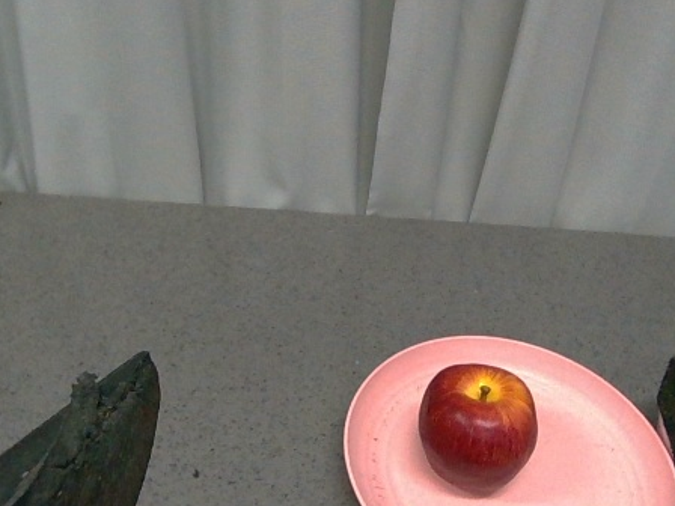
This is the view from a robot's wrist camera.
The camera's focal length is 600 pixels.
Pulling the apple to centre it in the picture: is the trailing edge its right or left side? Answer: right
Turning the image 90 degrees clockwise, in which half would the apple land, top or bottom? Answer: bottom
